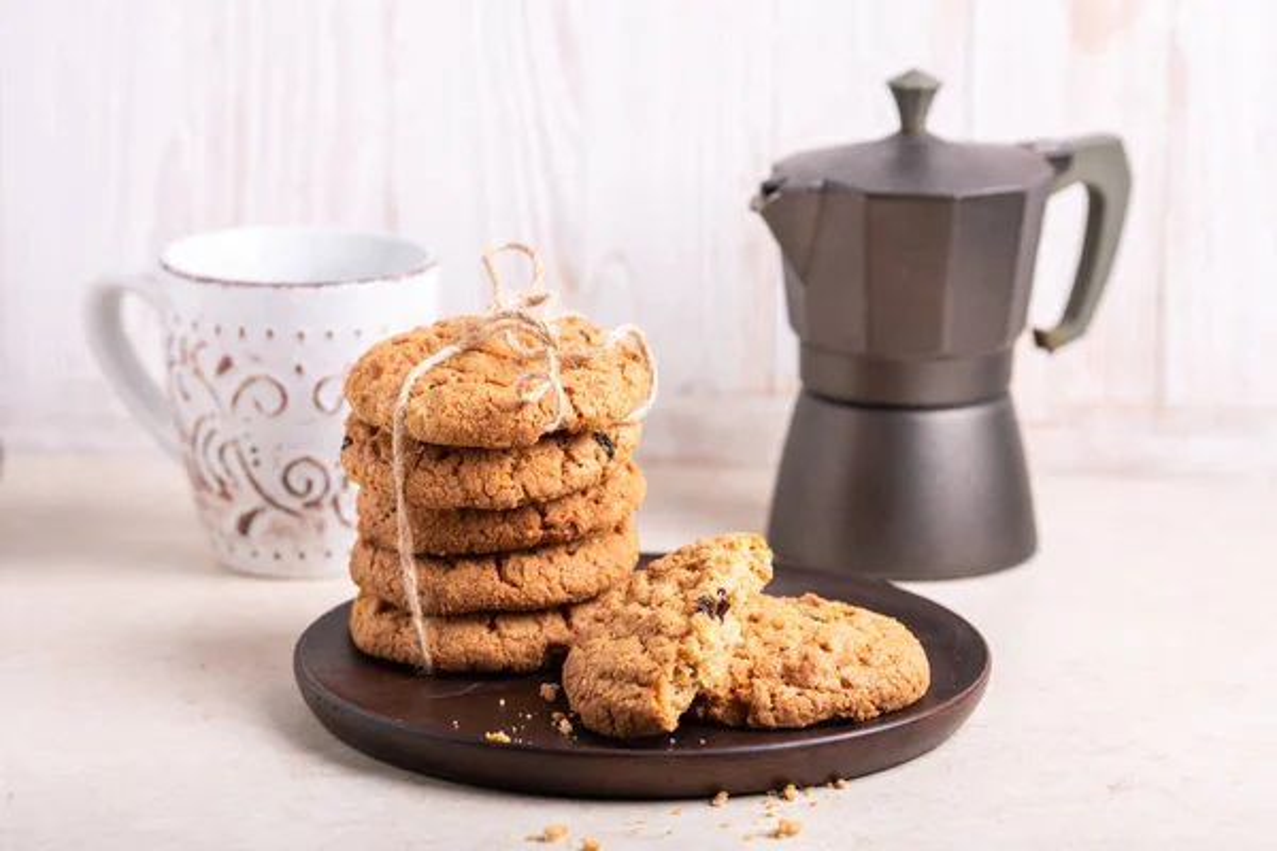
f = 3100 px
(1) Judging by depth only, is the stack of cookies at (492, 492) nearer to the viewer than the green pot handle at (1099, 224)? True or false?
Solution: true
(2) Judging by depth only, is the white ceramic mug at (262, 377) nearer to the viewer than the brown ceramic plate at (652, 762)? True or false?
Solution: false
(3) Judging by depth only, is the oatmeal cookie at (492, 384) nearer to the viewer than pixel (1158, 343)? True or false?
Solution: true
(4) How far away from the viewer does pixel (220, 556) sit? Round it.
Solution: 92 cm
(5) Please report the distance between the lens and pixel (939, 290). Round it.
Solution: 88 cm
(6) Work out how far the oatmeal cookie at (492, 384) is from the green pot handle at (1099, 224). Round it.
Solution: 23 cm
